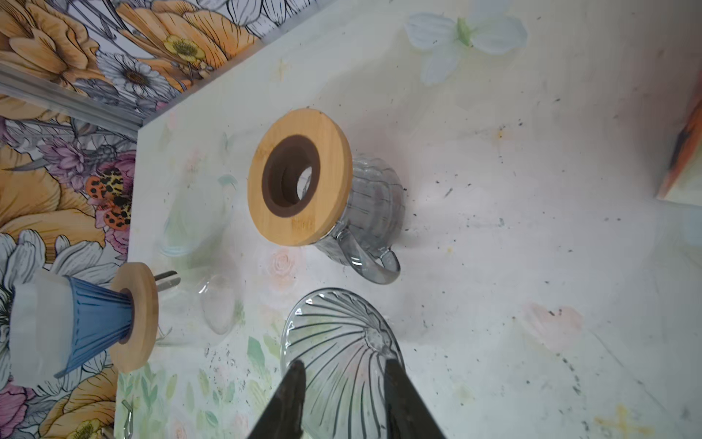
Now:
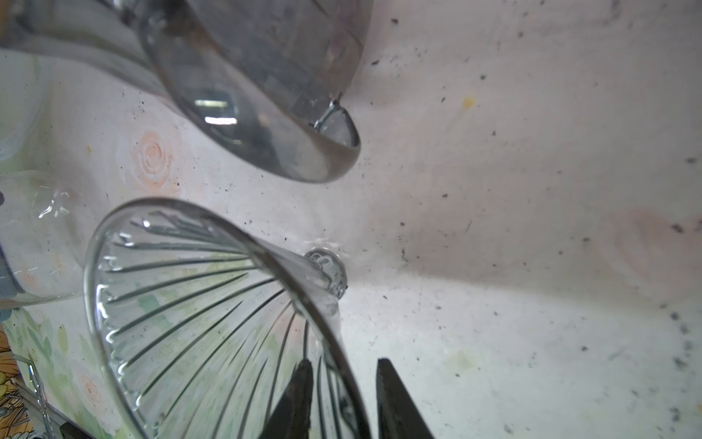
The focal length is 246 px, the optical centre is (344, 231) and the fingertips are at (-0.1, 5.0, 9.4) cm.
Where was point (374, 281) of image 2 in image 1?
[409, 339]
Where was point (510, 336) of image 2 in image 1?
[487, 375]
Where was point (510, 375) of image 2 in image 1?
[492, 402]
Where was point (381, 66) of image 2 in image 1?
[409, 231]
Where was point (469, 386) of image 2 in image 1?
[469, 412]
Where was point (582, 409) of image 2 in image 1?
[535, 425]
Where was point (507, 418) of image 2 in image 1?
[495, 434]
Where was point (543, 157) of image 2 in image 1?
[486, 276]
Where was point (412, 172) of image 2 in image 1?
[426, 279]
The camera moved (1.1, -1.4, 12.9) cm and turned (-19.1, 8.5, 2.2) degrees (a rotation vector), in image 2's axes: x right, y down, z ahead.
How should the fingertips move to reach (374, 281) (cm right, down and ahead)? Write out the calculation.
In image 1: (409, 339)
Lens distortion: small, but non-square pixels can throw off triangulation
Depth by eye ≈ 13.6 cm
Right of the camera ≈ 1.7 cm
Down from the camera ≈ 2.6 cm
Offset = (right, down, depth) − fingertips = (1.7, 2.6, 13.6) − (-0.1, 5.0, 9.4) = (1.8, -2.4, 4.2) cm
Would closing now pinch that exact spot? no
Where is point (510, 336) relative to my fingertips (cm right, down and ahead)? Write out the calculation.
In image 1: (487, 375)
Lens distortion: small
With the camera's turn undone = (487, 375) rotated by (19.1, -8.5, -2.2) degrees = (432, 270)
Disparity in x = 432 − 510 = -78 px
Pixels from centre = 432 − 344 = 88 px
Depth = (focal length × move right − pixels from centre × move ahead) / disparity = (246 × 1.1 − 88 × 12.9) / (-78) = (270.6 − 1135.2) / (-78) = -864.6 / (-78) = 11.1 cm
Right of the camera ≈ 7.5 cm
Down from the camera ≈ 4.4 cm
Offset = (right, down, depth) − fingertips = (7.5, 4.4, 11.1) − (-0.1, 5.0, 9.4) = (7.6, -0.6, 1.7) cm
Would closing now pinch that exact spot? no
